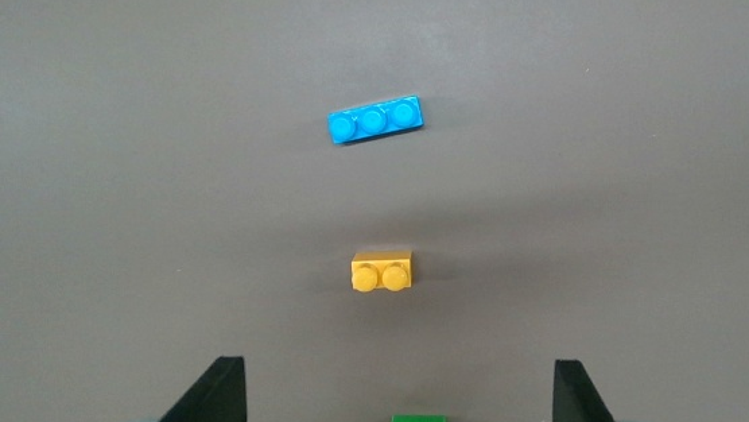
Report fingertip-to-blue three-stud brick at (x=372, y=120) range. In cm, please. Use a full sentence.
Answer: The distance from the fingertips to the blue three-stud brick at (x=372, y=120) is 38.4cm.
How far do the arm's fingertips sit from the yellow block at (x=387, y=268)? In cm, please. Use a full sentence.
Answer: The yellow block at (x=387, y=268) is located 38.5cm from the end effector's fingertips.
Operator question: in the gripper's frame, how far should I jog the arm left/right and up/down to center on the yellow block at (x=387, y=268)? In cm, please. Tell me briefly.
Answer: Move 4.0cm left and 7.1cm down.
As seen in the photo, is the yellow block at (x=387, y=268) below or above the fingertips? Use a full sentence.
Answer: The yellow block at (x=387, y=268) appears above the fingertips in the photo.
